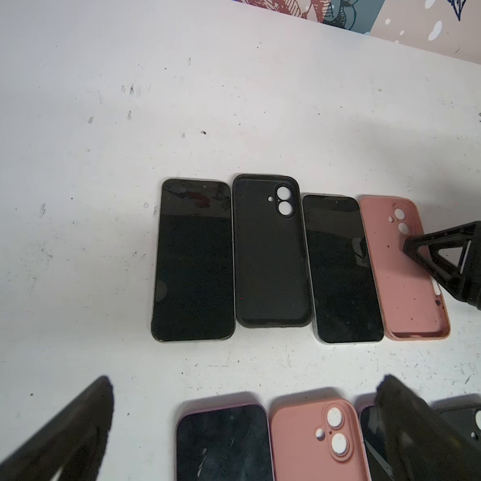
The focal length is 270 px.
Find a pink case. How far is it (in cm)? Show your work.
Location: (306, 459)
Edge pixels: (272, 446), (362, 438)
Size in the image = √((362 − 272)² + (446 − 438)²) = 90 px
Actual size ≈ 7.5 cm
Depth = focal length × actual size ÷ size in the image = 270 × 7.5 ÷ 90 = 22.5 cm
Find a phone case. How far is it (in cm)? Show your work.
Location: (415, 318)
Edge pixels: (390, 197), (419, 339)
Size in the image = √((419 − 390)² + (339 − 197)²) = 145 px
Actual size ≈ 15.4 cm
Depth = focal length × actual size ÷ size in the image = 270 × 15.4 ÷ 145 = 28.7 cm
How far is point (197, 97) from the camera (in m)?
0.338
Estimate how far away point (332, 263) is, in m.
0.284
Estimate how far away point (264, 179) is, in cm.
30.5
